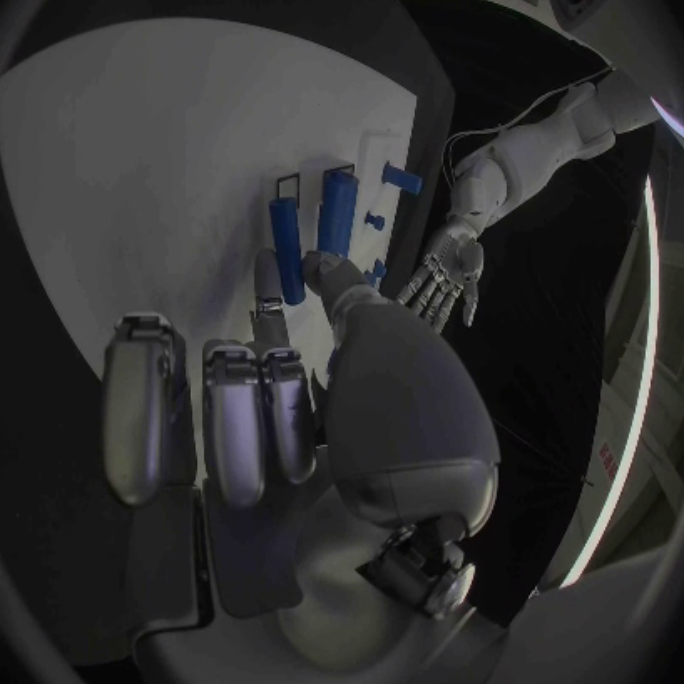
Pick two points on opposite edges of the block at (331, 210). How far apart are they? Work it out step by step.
Actual size ≈ 2.4 cm
Edges: (319, 209), (353, 213)
Size in the image = √((353 − 319)² + (213 − 209)²) = 34 px
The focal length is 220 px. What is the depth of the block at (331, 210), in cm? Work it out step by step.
Depth = focal length × actual size ÷ size in the image = 220 × 2.4 ÷ 34 = 15.5 cm
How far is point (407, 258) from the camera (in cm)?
58.4
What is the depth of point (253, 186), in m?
0.12
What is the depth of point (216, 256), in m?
0.12
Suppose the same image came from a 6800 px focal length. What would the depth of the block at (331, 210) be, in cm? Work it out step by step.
Depth = focal length × actual size ÷ size in the image = 6800 × 2.4 ÷ 34 = 480.0 cm
